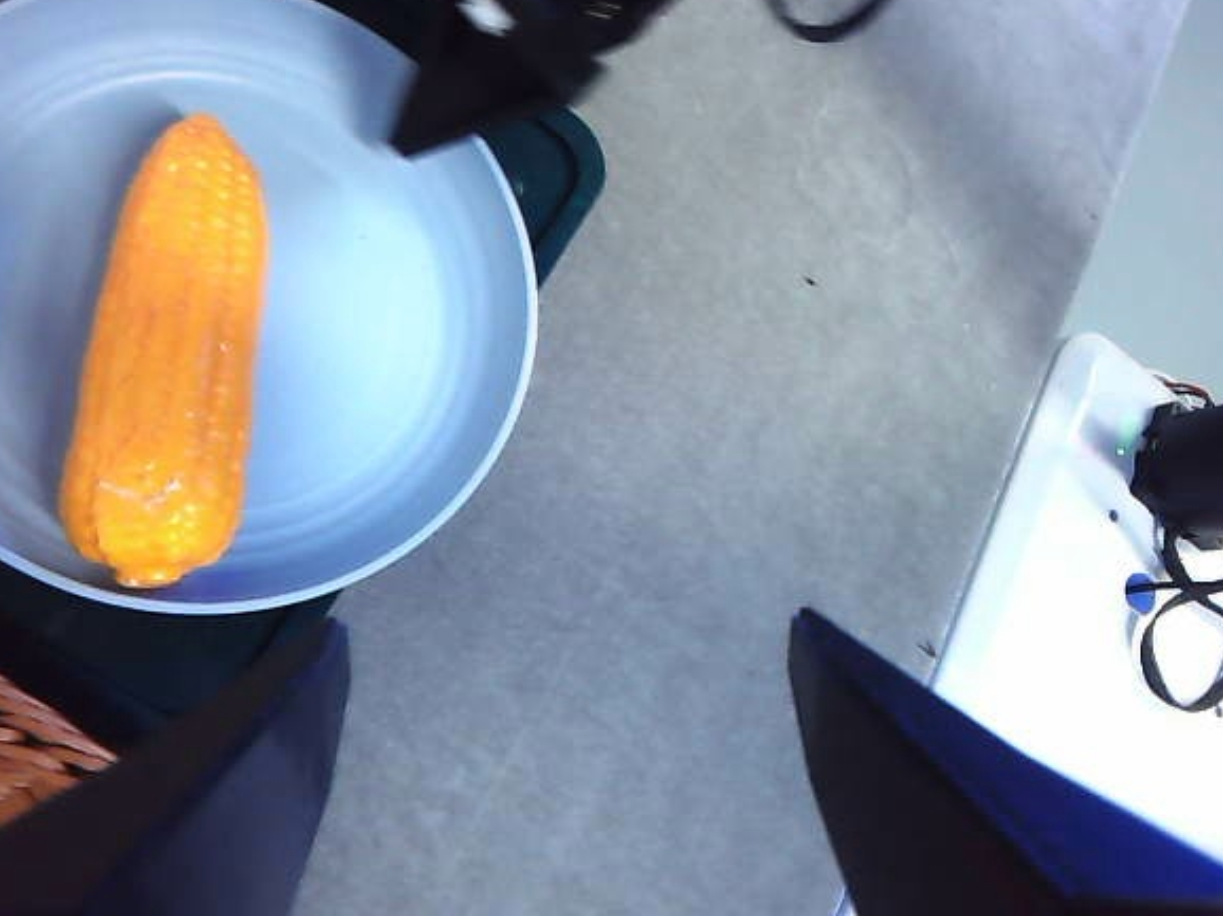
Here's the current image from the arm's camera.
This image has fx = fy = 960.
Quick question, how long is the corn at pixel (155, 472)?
around 14.4 cm
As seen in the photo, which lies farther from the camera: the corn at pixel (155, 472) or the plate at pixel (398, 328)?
the plate
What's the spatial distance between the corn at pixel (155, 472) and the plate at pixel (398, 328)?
around 11.1 cm
